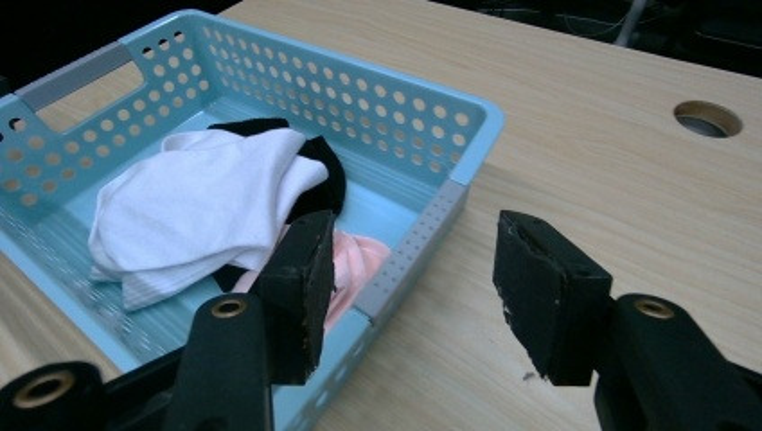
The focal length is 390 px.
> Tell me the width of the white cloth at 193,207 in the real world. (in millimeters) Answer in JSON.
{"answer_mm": 162}
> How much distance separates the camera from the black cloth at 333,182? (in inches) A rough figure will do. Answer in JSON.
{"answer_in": 11}
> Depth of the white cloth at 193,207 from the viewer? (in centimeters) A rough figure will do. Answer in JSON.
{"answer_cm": 24}
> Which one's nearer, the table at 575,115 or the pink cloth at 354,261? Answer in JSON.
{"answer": "pink cloth"}
